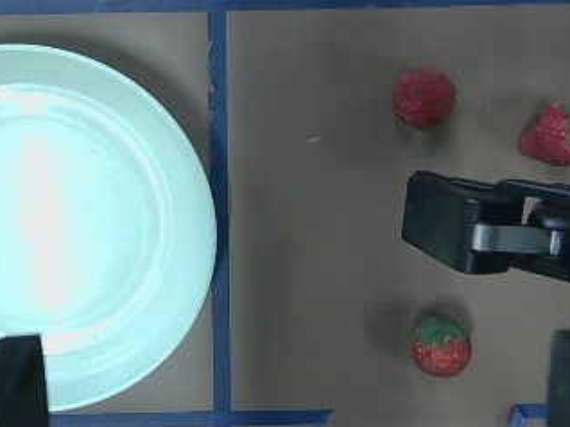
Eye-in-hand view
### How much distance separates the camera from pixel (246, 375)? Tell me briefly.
The camera is separated from pixel (246, 375) by 48.2 cm.

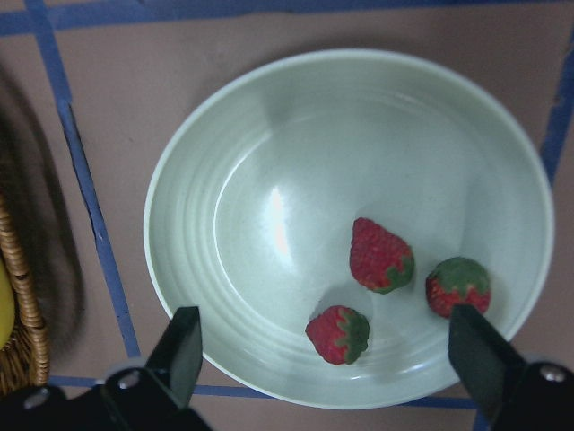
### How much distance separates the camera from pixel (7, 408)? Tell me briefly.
The camera is separated from pixel (7, 408) by 8.9 cm.

